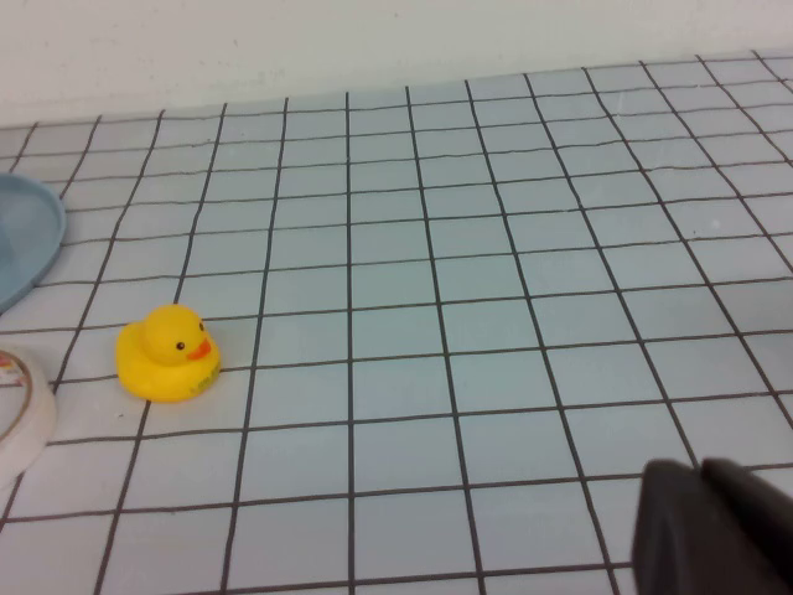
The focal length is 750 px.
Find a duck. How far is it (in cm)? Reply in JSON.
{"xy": [169, 355], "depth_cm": 31.8}
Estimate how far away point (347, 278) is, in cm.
39.5
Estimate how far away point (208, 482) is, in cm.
30.1
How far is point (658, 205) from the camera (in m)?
0.44
